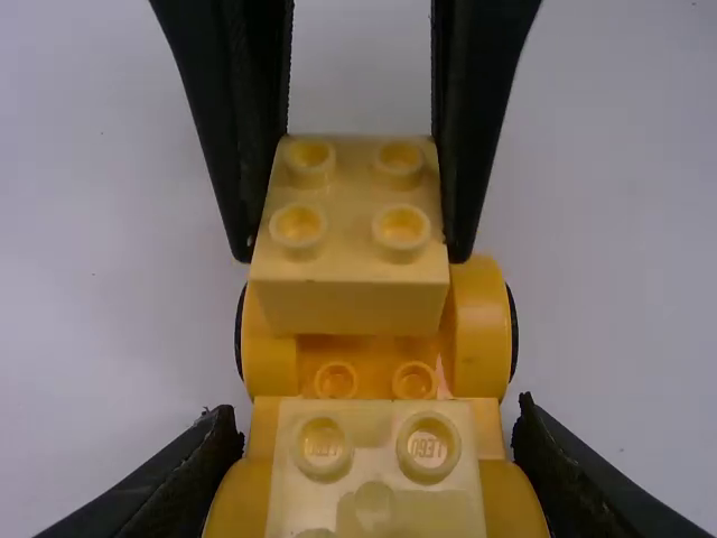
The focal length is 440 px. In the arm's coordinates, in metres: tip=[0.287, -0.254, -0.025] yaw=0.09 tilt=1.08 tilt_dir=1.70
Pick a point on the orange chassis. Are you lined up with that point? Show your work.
Orange chassis: at (490, 326)
Spot straight below the gripper: (370, 431)
Error right in the image ≈ 0.026 m
Error up in the image ≈ 0.016 m
Image right, in the arm's axes = (cos(yaw), sin(yaw)) = (cos(0.09), sin(0.09)) = (0.996, 0.090)
Image up, in the arm's axes = (-sin(yaw), cos(yaw)) = (-0.090, 0.996)
Move = error right × image right + error up × image up = 0.026 × (0.996, 0.090) + 0.016 × (-0.090, 0.996) = (0.024, 0.018) m
Goal = tip + move = (0.287, -0.254) + (0.024, 0.018) = (0.311, -0.236) m
Length of the move = √(0.024² + 0.018²) = 0.030 m
Lined up (within 0.02 m)? 0.030 ≥ 0.02, so no
